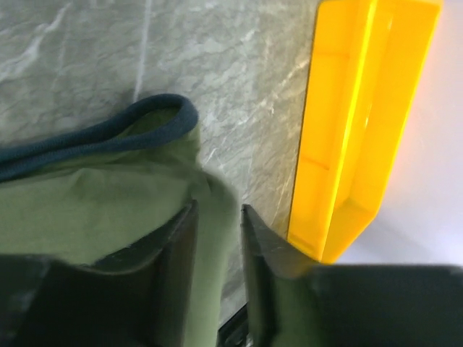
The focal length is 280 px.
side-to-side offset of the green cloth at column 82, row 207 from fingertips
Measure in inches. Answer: The off-center distance of the green cloth from the gripper centerline is 3.3 inches left.
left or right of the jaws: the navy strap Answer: Aligning the TCP with the navy strap requires a shift to the left.
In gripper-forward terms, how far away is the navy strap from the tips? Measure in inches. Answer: In the pointing direction, the distance still to close between the jaws and the navy strap is 0.7 inches.
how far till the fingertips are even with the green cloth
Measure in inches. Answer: The fingertips would draw even with the green cloth after a forward move of 0.5 inches.
